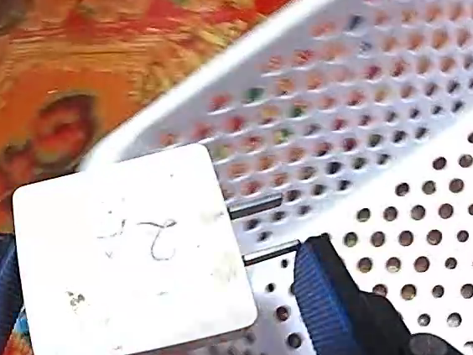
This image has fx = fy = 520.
**Between saying the white charger is on the photo's right and saying it is on the photo's left, which is accurate, the second or the first?
(A) the first
(B) the second**
(B)

**If this photo were printed and then turned round through a half circle, which side would the white charger be on, right or left?
(A) right
(B) left**
(A)

